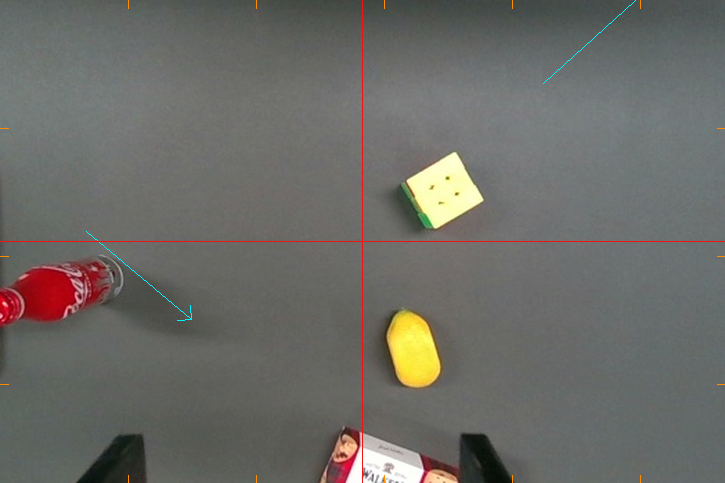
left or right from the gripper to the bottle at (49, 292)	left
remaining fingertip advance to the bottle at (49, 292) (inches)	12.1
